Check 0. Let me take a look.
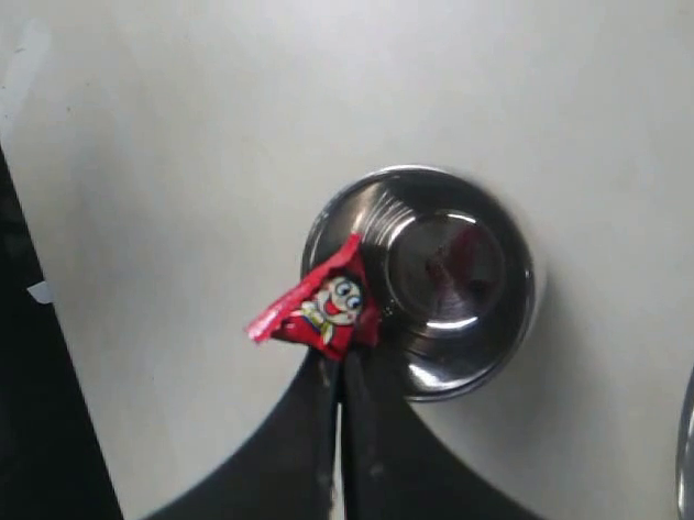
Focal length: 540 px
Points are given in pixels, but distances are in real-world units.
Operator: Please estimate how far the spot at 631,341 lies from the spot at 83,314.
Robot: Around 26 cm.
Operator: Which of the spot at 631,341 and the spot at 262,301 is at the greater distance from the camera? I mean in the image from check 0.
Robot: The spot at 262,301.
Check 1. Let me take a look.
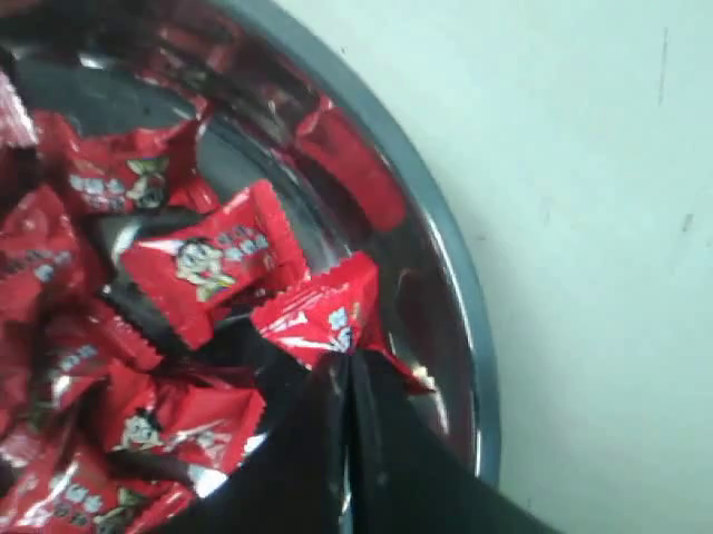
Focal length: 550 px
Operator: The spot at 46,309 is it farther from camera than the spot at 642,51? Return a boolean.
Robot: False
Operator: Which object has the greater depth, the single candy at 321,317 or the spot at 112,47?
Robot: The spot at 112,47.
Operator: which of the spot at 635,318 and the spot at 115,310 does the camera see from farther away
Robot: The spot at 635,318.
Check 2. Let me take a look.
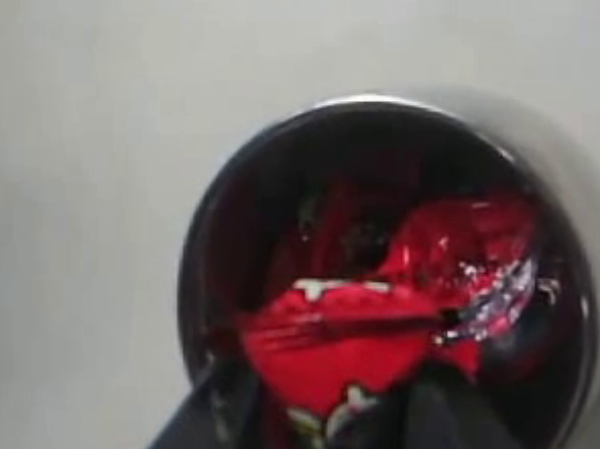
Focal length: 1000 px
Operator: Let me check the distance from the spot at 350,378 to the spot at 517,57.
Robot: Around 12 cm.
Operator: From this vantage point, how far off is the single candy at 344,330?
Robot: Around 12 cm.
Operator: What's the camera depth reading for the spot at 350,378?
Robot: Around 12 cm.
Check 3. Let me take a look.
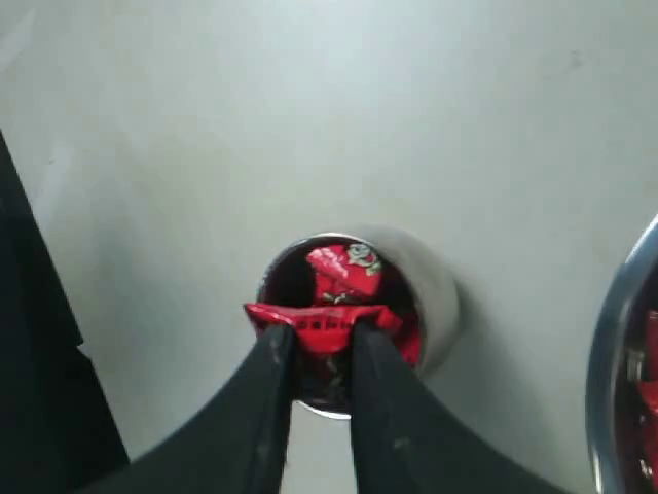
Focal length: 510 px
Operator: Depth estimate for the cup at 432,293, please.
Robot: Around 18 cm.
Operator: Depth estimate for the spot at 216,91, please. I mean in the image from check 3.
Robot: Around 30 cm.
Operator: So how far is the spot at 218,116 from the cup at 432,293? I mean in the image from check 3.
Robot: Around 18 cm.
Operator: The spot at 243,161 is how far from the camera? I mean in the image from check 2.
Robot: Around 16 cm.
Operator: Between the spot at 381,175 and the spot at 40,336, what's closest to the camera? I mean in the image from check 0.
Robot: The spot at 381,175.
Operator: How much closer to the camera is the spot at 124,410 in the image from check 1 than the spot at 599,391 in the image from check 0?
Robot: 6 cm.
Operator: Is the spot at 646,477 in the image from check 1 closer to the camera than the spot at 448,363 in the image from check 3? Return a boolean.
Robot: True
